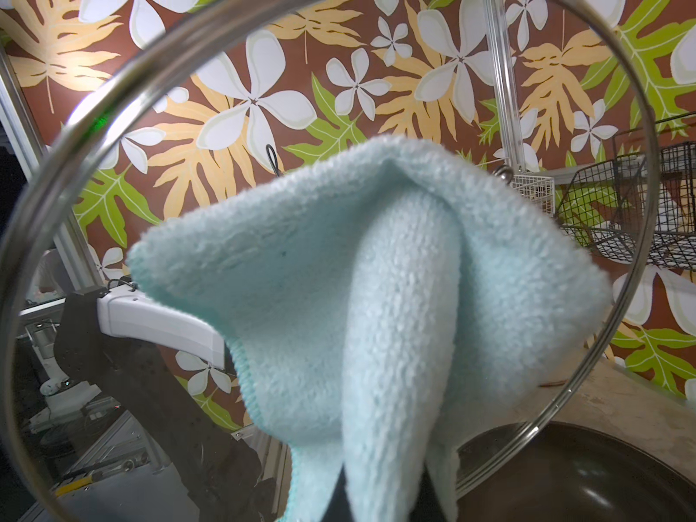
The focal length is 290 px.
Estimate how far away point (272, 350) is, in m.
0.084
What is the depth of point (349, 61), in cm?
68.7
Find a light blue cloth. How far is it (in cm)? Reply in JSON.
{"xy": [397, 296], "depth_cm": 6.6}
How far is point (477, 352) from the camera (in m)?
0.074
